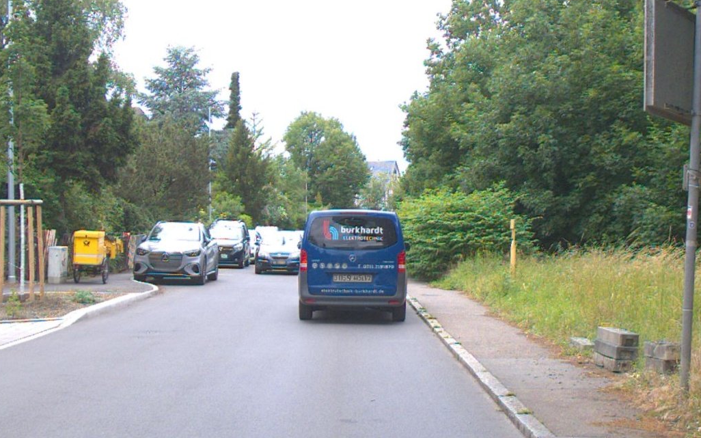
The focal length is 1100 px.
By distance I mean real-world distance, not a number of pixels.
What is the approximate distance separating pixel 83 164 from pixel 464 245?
10767mm

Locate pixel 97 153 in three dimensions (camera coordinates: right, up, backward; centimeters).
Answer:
(-695, 171, -3030)

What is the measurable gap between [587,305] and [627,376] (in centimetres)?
428

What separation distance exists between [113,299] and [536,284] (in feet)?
28.3

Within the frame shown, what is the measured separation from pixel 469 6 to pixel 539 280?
4615 centimetres

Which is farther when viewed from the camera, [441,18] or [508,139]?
[441,18]

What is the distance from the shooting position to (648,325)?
13439mm

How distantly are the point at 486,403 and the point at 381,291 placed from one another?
8.04 meters

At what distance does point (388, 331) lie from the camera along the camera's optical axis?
17181 mm

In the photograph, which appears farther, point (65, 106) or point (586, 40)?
point (586, 40)

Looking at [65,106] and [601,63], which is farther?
[601,63]

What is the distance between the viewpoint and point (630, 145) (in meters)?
32.1

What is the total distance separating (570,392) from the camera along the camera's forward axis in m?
10.2

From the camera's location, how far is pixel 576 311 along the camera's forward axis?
15.8 metres

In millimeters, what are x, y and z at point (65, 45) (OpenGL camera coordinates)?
(-7727, 4480, -29942)

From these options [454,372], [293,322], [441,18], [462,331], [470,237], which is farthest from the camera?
[441,18]

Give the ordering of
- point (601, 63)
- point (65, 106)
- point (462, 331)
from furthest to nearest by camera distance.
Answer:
point (601, 63) > point (65, 106) > point (462, 331)

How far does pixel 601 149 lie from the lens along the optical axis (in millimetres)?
32617

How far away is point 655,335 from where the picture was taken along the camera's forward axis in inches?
496

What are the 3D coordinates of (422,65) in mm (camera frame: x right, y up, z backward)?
(4401, 8977, -67583)

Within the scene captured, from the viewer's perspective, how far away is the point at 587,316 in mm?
15303

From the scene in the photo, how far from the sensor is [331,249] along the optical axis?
59.5ft

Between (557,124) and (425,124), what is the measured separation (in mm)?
11442
